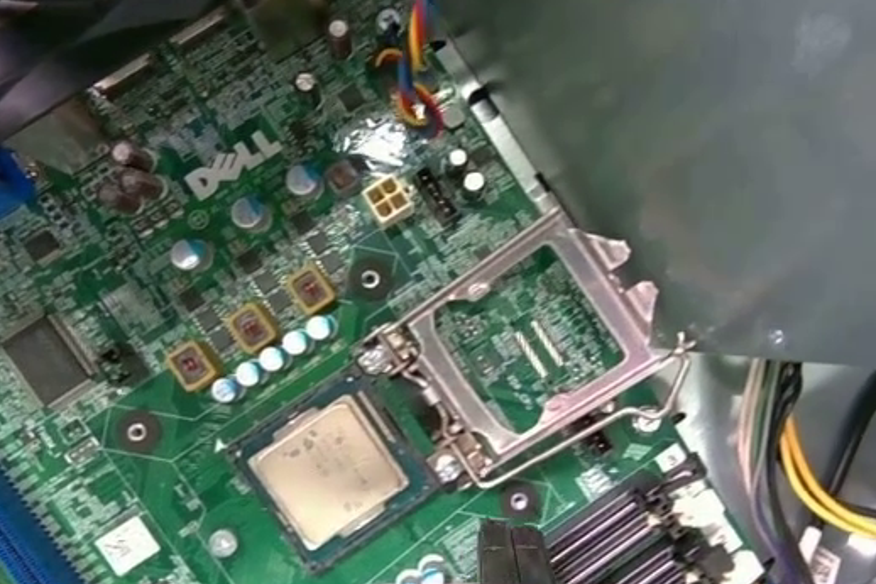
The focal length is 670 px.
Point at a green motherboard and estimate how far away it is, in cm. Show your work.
Position in the image: (87, 346)
Edge pixels: (21, 495), (519, 188)
Apparent span = sqrt((519 - 21)^2 + (495 - 188)^2) = 585 px
True span ≈ 15.9 cm
Distance from the camera = focal length * true span / apparent span = 670 * 15.9 / 585 = 18.2 cm
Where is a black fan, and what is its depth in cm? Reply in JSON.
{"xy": [49, 2], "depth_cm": 12.2}
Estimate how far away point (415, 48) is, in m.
0.120
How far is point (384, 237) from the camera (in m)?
0.186
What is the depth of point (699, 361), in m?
0.204
